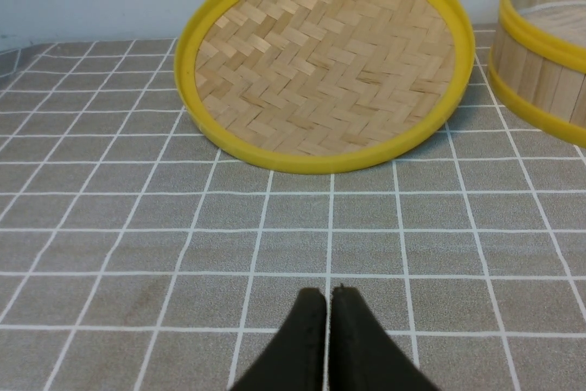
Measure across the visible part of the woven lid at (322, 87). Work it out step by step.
Real size ≈ 22.6 cm
Opposite edges: (177, 87), (466, 87)
Size in pixels = 466 − 177 = 289 px
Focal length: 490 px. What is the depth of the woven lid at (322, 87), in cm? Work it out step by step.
Distance = focal length × real size / size in pixels = 490 × 22.6 / 289 = 38.3 cm
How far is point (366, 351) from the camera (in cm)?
8.5
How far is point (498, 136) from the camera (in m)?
0.38
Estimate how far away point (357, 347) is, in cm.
8.6
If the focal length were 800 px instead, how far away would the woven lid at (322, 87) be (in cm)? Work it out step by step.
Distance = focal length × real size / size in pixels = 800 × 22.6 / 289 = 62.6 cm
